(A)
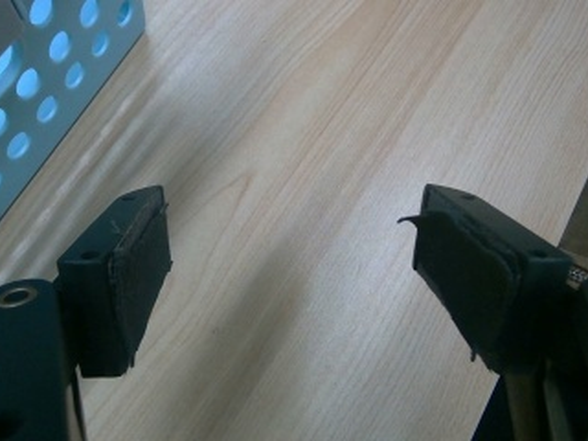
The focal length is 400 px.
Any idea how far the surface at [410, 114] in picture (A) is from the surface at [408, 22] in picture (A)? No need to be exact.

Around 2 inches.

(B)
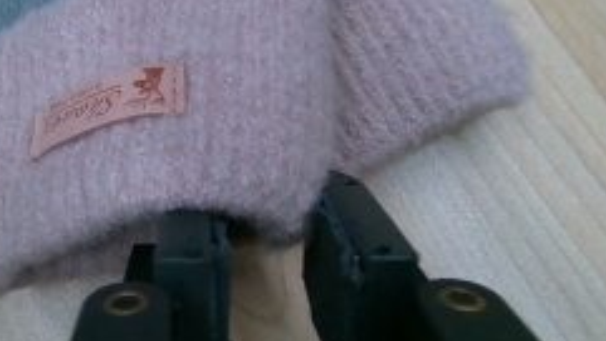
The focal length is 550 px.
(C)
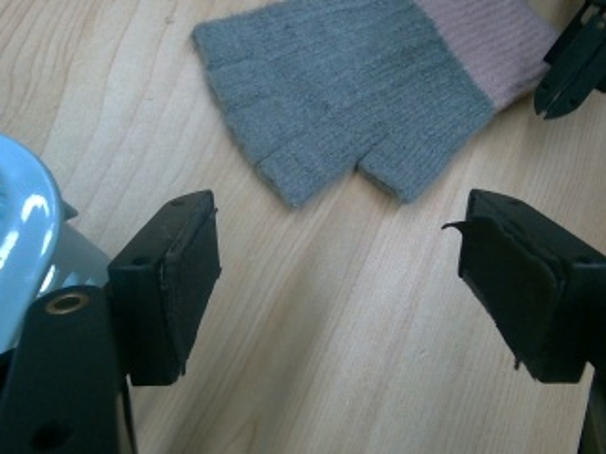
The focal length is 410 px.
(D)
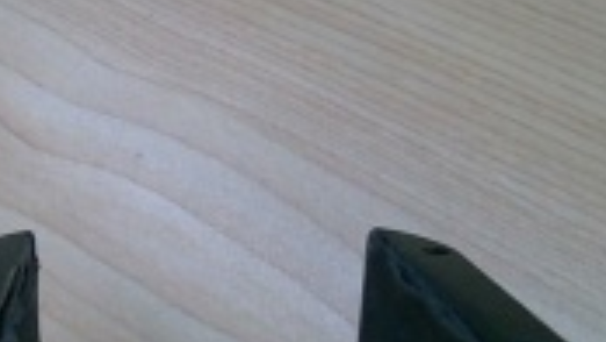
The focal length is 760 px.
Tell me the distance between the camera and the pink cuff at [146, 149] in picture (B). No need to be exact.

Around 3 inches.

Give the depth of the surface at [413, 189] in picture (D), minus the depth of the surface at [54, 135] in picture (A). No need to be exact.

1 inch.

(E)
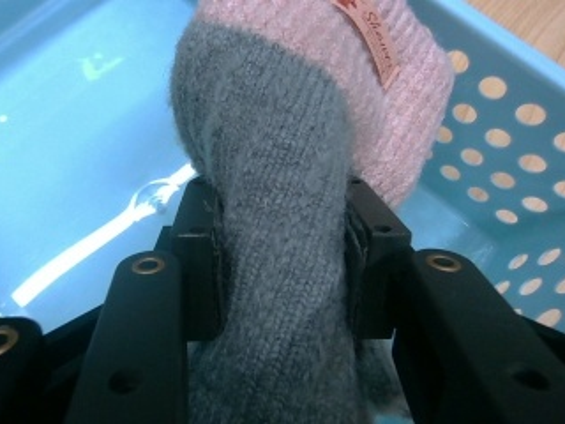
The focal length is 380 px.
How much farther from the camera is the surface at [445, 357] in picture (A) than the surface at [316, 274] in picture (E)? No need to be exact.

3 inches.

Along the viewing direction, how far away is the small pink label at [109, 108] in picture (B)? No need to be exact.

Around 4 inches.

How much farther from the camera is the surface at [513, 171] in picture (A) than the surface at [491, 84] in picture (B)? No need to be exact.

2 inches.

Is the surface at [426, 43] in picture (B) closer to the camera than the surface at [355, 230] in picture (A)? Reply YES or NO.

YES.

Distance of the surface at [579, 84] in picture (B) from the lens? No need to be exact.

Around 6 inches.

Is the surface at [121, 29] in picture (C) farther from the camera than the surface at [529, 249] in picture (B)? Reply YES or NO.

YES.

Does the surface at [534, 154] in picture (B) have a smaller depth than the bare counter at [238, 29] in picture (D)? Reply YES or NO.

YES.

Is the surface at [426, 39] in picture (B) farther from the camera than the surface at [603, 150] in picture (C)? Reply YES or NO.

NO.

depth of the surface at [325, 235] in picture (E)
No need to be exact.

Around 3 inches.

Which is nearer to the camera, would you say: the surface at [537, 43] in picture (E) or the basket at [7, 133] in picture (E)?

The basket at [7, 133] in picture (E).

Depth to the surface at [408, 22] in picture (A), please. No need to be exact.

Around 7 inches.

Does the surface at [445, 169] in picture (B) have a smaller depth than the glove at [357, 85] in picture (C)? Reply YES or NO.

YES.

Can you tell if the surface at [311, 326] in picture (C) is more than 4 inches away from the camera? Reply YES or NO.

YES.

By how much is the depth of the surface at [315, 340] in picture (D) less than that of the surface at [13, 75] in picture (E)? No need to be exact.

2 inches.

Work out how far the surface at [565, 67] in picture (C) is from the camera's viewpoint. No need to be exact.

Around 6 inches.

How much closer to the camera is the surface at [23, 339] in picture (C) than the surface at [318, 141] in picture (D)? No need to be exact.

4 inches.

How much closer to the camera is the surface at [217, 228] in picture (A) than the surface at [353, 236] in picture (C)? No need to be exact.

1 inch.

